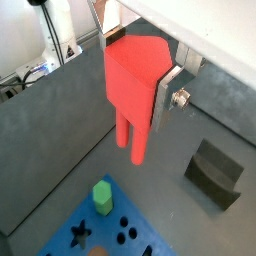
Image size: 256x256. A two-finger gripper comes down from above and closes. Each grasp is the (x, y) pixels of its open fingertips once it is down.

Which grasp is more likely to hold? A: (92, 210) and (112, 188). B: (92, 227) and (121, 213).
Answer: A

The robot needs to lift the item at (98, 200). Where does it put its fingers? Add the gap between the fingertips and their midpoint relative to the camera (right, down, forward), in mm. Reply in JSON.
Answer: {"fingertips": [[89, 206], [116, 194]], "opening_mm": 62, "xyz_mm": [-48, 120, 351]}

